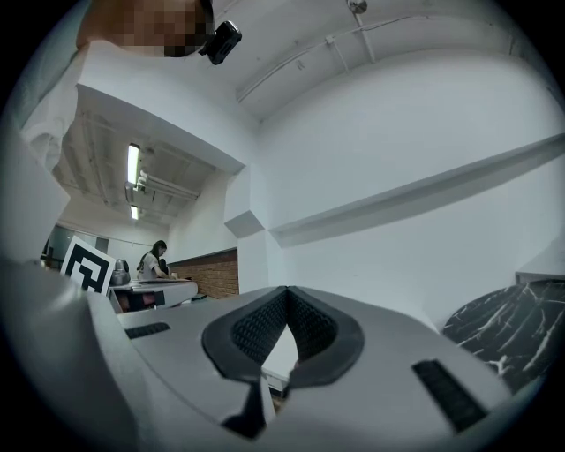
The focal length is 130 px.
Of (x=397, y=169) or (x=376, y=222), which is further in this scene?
(x=376, y=222)

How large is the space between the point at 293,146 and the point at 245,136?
66.0 cm

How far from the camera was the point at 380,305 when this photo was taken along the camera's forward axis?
25.26 inches

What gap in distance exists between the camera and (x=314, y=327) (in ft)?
0.23

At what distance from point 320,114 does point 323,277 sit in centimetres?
140.9

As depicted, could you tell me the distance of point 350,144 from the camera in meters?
0.79

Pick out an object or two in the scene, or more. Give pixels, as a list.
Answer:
- person (154,261)

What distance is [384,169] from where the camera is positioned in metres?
0.64

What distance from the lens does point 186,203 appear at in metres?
3.22

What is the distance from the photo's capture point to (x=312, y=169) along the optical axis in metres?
0.94

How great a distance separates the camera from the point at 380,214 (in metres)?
0.75

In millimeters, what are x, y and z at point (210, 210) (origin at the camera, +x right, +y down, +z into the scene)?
(-1230, -236, 2003)

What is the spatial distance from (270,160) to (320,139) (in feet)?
1.72

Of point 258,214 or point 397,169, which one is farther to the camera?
point 258,214

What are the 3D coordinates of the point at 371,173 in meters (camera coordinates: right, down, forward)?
(0.507, -0.307, 0.686)

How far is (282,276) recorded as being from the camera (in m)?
1.06

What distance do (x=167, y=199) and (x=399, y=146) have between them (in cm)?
477.8
